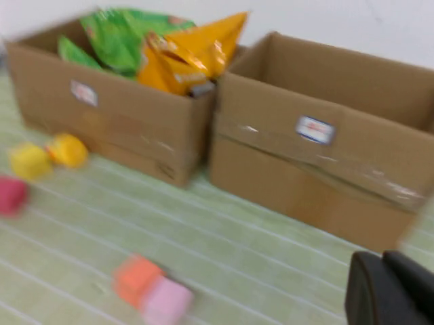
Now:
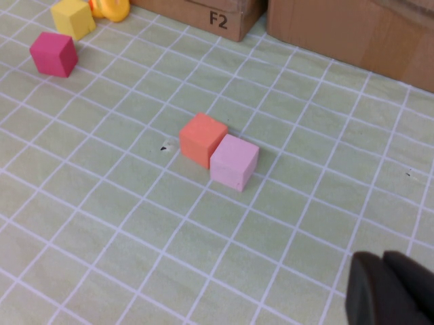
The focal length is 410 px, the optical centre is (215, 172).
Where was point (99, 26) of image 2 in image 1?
[56, 171]
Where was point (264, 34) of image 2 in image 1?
[207, 184]
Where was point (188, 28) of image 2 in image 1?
[138, 175]
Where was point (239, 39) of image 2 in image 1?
[184, 188]
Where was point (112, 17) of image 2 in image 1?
[69, 164]
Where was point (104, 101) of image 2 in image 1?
[47, 240]
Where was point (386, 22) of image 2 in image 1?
[305, 181]
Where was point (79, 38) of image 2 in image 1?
[34, 182]
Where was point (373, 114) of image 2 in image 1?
[300, 261]
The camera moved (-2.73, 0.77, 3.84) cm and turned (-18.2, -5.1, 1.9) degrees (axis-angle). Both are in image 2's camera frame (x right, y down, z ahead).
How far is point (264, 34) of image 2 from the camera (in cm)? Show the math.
In image 1: (207, 184)
Lens distortion: small
With the camera's turn undone = (207, 184) rotated by (18.2, 5.1, -1.9) degrees = (242, 50)
Parallax in x = 242 - 264 = -22 px
Pixels from centre = 242 - 215 = 27 px
Depth = (focal length * move right - pixels from centre * move ahead) / parallax = (410 * (-2.73) - 27 * 3.84) / (-22) = (-1119.3 - 103.68) / (-22) = -1222.98 / (-22) = 55.6 cm
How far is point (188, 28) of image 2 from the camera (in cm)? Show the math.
In image 1: (138, 175)
Lens distortion: small
With the camera's turn undone = (138, 175) rotated by (18.2, 5.1, -1.9) degrees = (171, 43)
Parallax in x = 171 - 188 = -17 px
Pixels from centre = 171 - 215 = -44 px
Depth = (focal length * move right - pixels from centre * move ahead) / parallax = (410 * (-2.73) - (-44) * 3.84) / (-17) = (-1119.3 - (-168.96)) / (-17) = -950.34 / (-17) = 55.9 cm
